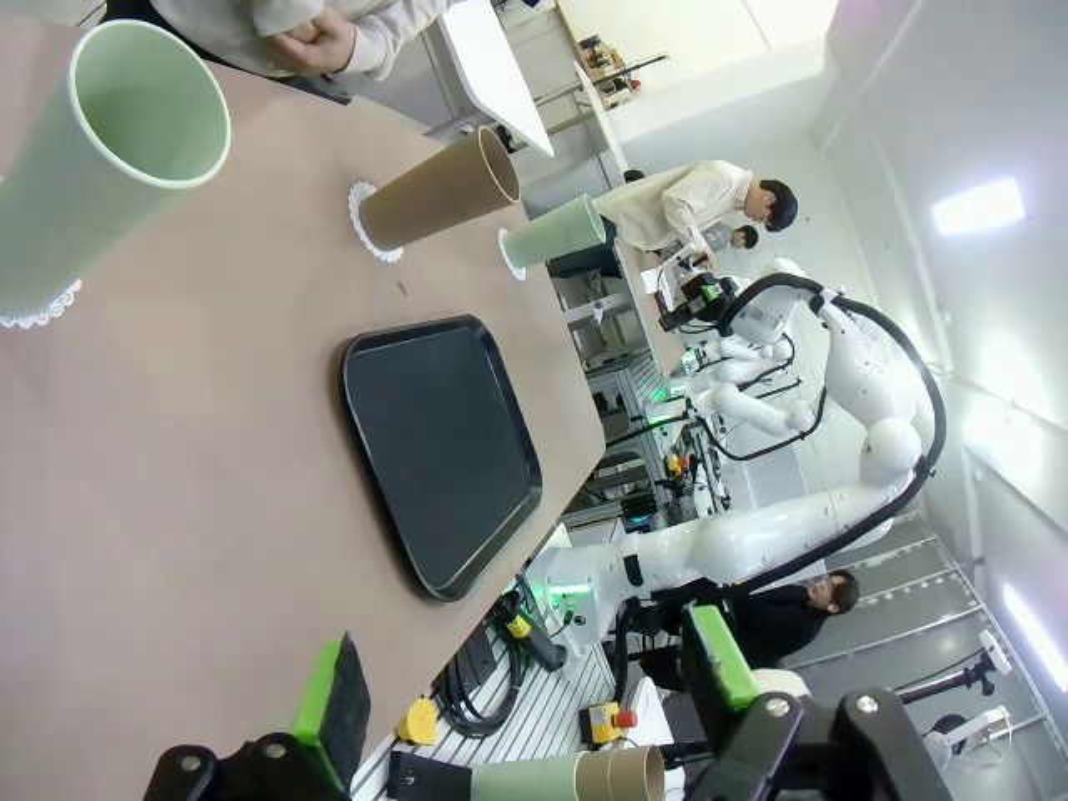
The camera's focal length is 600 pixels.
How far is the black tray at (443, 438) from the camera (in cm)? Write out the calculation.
True size ≈ 26.4 cm
Edge pixels: (403, 328), (487, 564)
Apparent size = sqrt((487 - 403)^2 + (564 - 328)^2) = 251 px
Distance = focal length * true size / apparent size = 600 * 26.4 / 251 = 63.1 cm
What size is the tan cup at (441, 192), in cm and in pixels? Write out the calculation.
True size ≈ 17.0 cm
Edge pixels: (365, 231), (507, 160)
Apparent size = sqrt((507 - 365)^2 + (231 - 160)^2) = 159 px
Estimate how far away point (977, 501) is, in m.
3.336
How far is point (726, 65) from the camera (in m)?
3.716
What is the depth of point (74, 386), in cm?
27.3
